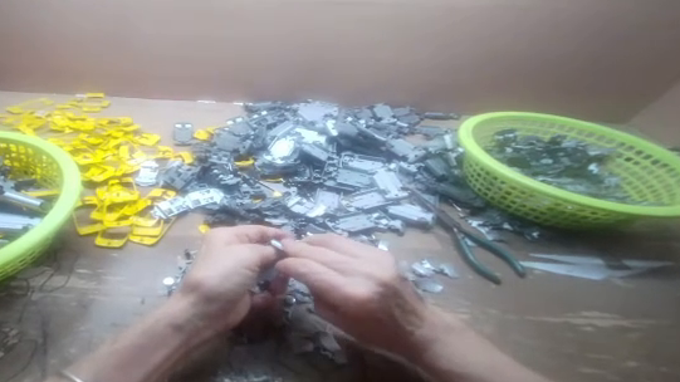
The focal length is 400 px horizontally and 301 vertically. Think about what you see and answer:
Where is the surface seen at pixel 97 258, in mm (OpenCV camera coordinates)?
(-216, 83, 316)

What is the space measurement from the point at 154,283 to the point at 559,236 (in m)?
0.42

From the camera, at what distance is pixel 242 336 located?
29.6 centimetres

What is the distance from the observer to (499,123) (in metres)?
0.57

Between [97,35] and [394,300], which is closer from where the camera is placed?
[394,300]

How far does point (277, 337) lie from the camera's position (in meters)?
0.30

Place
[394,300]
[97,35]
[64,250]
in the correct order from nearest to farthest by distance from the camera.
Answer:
[394,300]
[64,250]
[97,35]

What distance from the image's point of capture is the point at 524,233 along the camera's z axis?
48.8 centimetres

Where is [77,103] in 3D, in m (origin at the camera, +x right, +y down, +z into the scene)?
(-0.396, -0.178, 0.515)

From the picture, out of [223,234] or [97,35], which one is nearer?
[223,234]

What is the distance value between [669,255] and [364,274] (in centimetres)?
40.5

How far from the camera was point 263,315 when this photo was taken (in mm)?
316

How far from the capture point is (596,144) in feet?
1.94

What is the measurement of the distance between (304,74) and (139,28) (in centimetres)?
27.5

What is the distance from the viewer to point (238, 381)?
0.893ft

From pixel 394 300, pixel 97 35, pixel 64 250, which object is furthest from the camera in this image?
pixel 97 35

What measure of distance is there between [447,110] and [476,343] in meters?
0.55

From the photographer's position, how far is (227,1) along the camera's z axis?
0.55 meters

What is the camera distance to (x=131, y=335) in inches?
8.25

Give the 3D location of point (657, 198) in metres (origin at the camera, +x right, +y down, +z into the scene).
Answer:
(0.317, 0.008, 0.534)

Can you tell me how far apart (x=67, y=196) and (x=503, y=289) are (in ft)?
1.30

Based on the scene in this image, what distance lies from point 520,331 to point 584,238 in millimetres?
186
